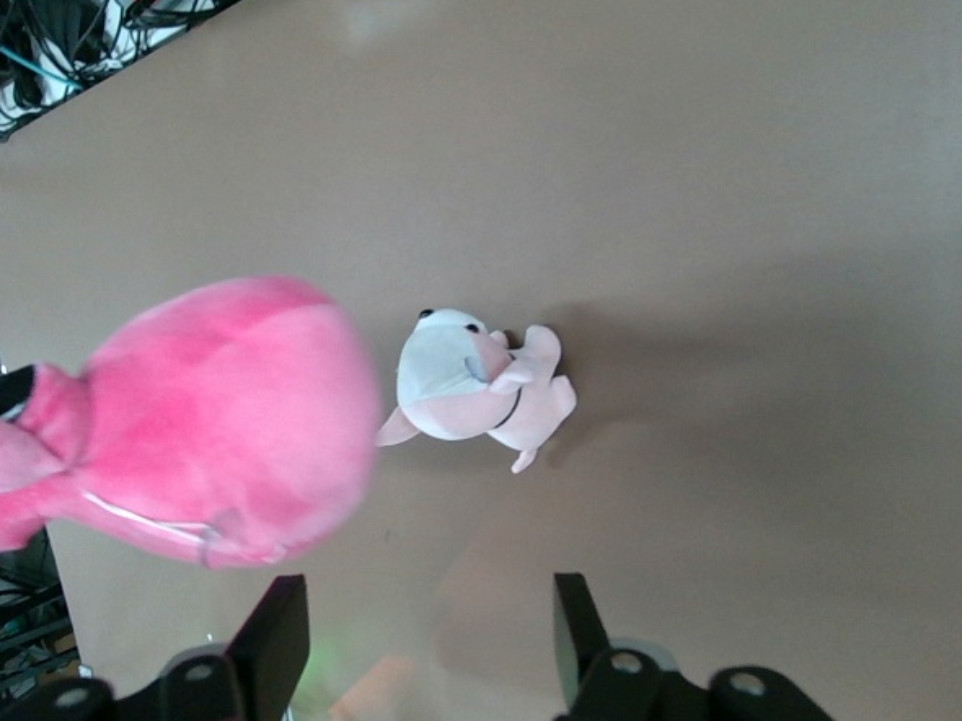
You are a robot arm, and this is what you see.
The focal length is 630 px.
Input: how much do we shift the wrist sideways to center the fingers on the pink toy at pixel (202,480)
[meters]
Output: left: 0.124 meters
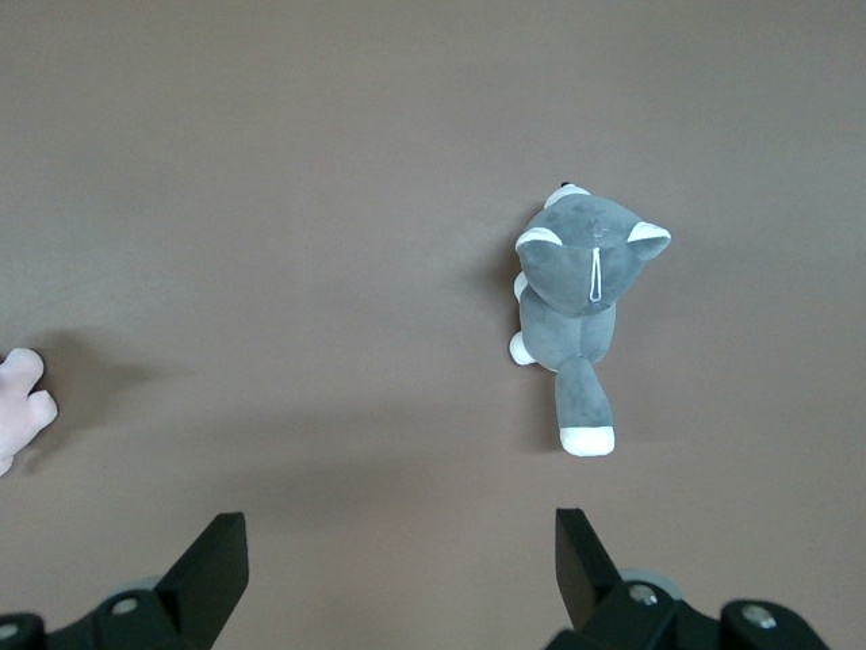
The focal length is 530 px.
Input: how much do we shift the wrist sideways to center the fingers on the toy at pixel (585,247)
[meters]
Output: right: 0.147 meters
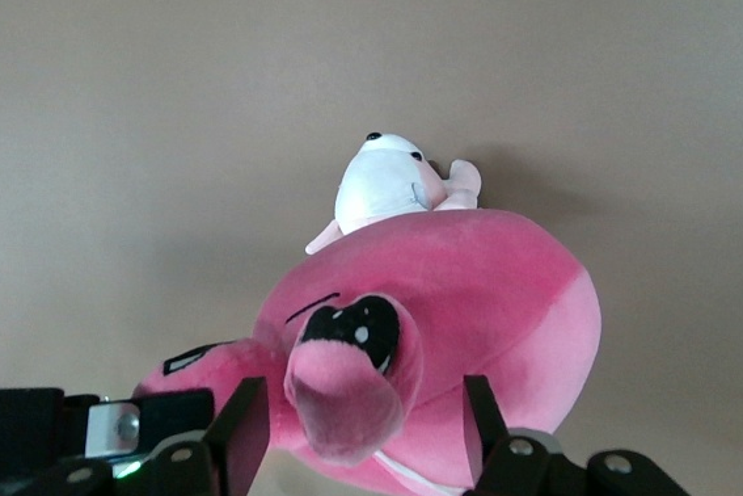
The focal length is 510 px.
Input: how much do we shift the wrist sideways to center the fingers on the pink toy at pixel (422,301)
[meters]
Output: right: 0.021 meters
